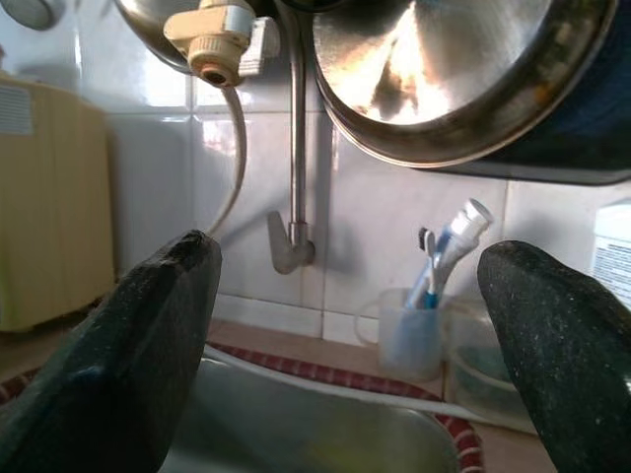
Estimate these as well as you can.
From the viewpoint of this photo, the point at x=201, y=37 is 26.4 cm away.
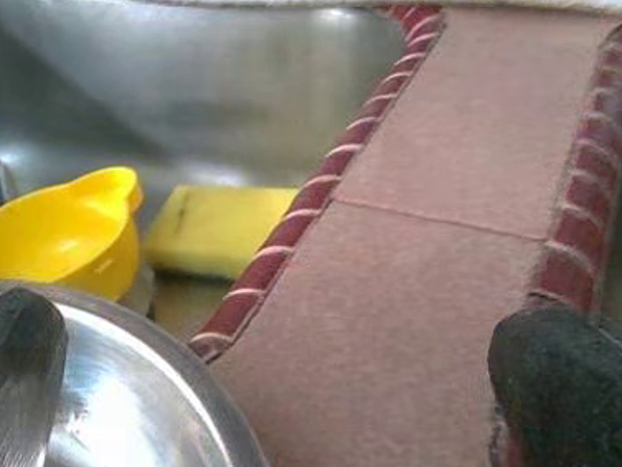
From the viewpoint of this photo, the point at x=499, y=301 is 16.9 cm away.
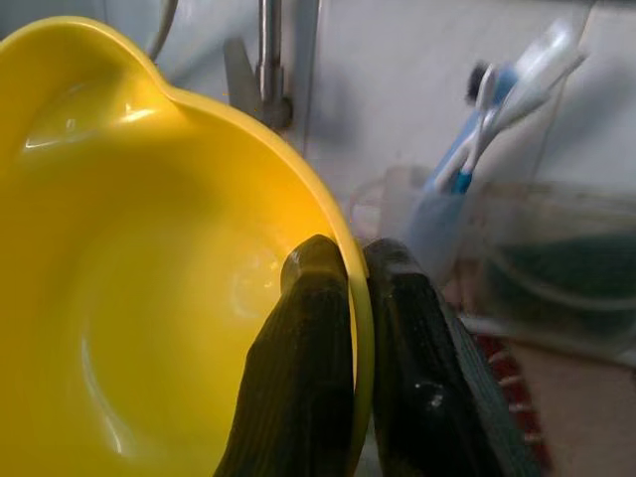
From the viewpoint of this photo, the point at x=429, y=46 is 30.1 cm away.
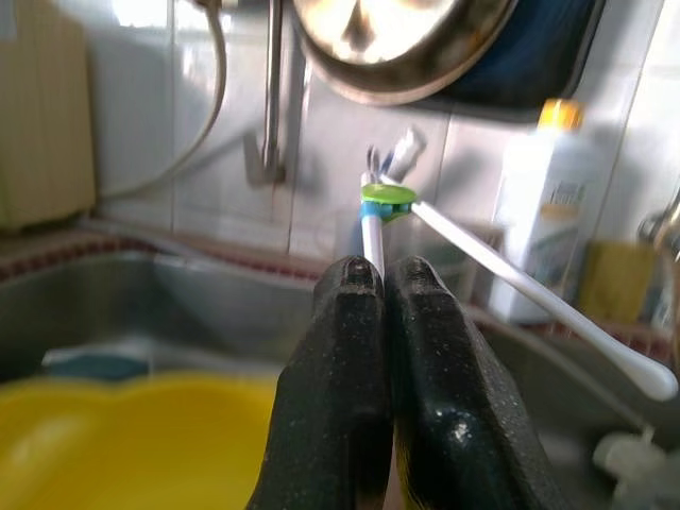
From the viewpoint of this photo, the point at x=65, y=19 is 53.8 cm away.
